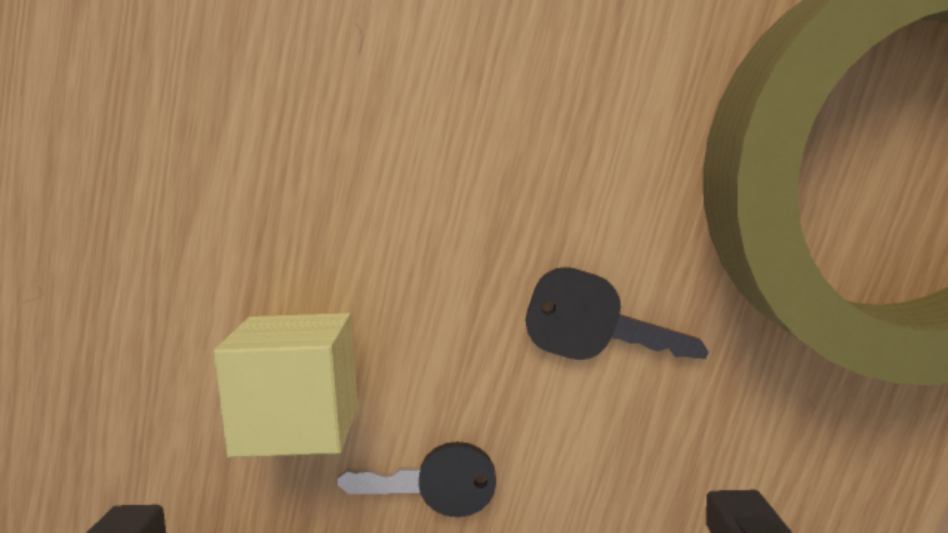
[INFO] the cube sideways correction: 3.8 centimetres to the left
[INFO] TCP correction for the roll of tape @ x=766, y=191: 7.6 centimetres to the right, 5.6 centimetres up
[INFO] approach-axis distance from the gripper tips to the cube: 4.2 centimetres
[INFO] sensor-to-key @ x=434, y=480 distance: 19.7 centimetres
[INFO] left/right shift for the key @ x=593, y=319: 4.0 centimetres to the right
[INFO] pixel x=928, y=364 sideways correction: 12.0 centimetres to the right
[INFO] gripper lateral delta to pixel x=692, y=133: 6.5 centimetres to the right
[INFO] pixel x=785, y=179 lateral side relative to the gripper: right
